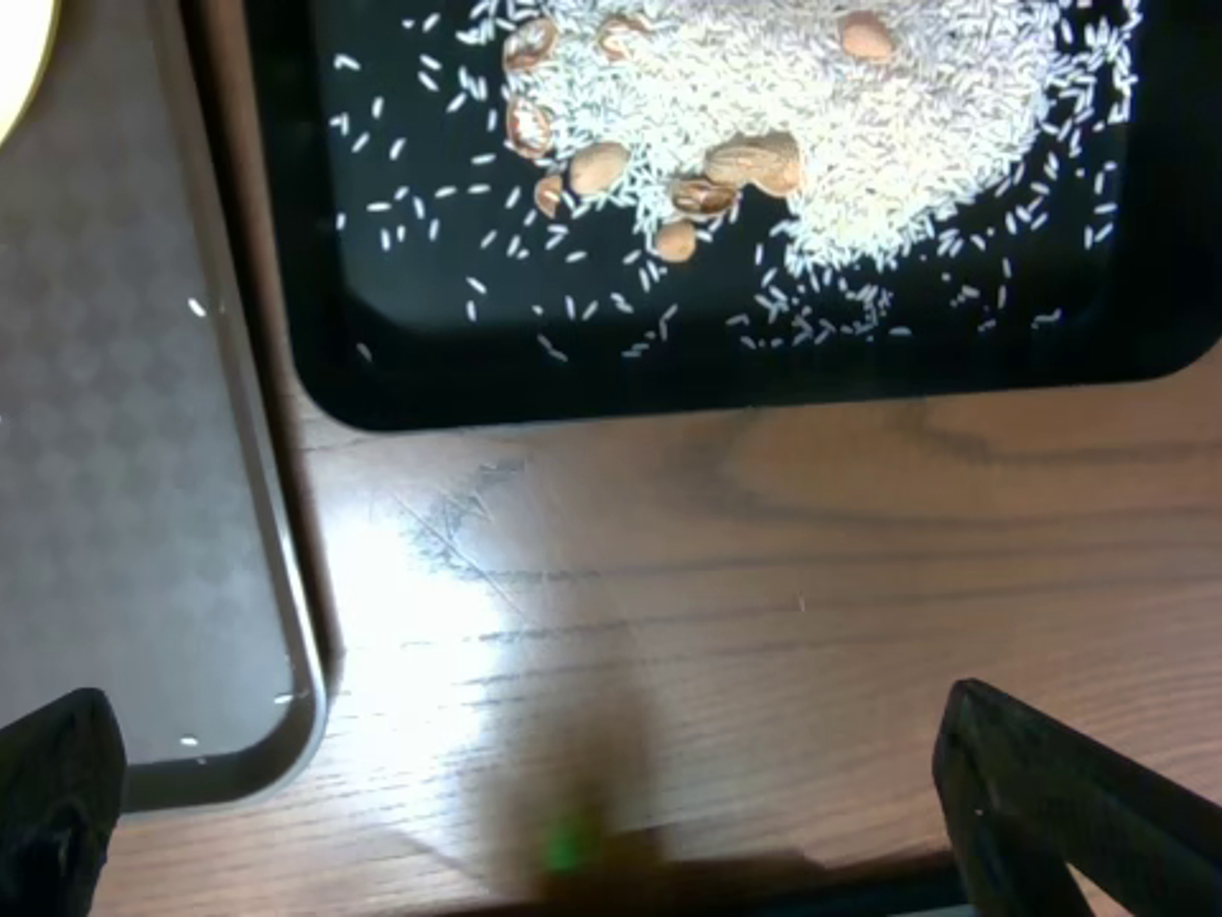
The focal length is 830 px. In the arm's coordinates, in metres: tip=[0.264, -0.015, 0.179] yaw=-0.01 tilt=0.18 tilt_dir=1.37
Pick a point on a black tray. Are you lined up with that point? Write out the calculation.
Black tray: pixel (403, 368)
Where the gripper would land: (496, 441)
Offset right in the picture ~ -0.031 m
Offset up in the picture ~ 0.017 m
Picture right, in the arm's axes = (cos(yaw), sin(yaw)) = (cos(-0.01), sin(-0.01)) = (1.000, -0.010)
Picture up, in the arm's axes = (-sin(yaw), cos(yaw)) = (0.010, 1.000)
Move = offset right * picture right + offset up * picture up = -0.031 * (1.000, -0.010) + 0.017 * (0.010, 1.000) = (-0.031, 0.017) m
Goal = tip + move = (0.264, -0.015) + (-0.031, 0.017) = (0.233, 0.002) m
Length of the move = sqrt((-0.031)**2 + 0.017**2) = 0.035 m
Lined up (within 0.02 m)? 0.035 >= 0.02, so no
